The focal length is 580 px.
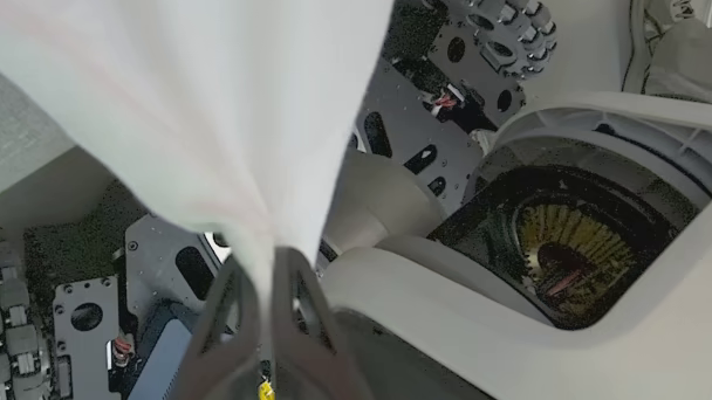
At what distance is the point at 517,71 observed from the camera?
0.613 m

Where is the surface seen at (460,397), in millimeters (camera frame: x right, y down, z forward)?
(41, 80, 248)

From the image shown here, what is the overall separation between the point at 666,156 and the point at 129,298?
36.5 cm

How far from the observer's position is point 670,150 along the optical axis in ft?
1.020

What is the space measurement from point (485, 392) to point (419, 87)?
1.273ft

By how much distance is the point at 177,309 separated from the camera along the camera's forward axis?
459mm

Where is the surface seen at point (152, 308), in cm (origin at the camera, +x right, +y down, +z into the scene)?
(-16.4, 8.9, 45.2)

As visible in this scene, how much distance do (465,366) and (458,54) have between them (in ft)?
1.245

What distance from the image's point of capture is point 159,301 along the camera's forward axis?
454 mm

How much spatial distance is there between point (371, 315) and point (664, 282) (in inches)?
4.52

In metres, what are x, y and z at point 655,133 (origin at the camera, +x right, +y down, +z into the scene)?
(0.148, -0.033, 0.317)

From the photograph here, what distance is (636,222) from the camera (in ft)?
1.049

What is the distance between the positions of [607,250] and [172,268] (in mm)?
297

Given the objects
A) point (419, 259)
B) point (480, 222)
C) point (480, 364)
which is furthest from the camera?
point (480, 222)

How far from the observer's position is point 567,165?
1.106 ft

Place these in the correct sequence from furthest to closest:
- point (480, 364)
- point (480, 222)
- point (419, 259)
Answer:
1. point (480, 222)
2. point (419, 259)
3. point (480, 364)

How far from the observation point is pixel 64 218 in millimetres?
462

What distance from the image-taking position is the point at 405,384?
0.868 feet

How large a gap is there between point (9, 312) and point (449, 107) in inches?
17.70

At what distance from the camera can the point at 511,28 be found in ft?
1.828

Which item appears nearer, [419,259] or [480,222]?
[419,259]

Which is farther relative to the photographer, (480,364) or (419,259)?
(419,259)
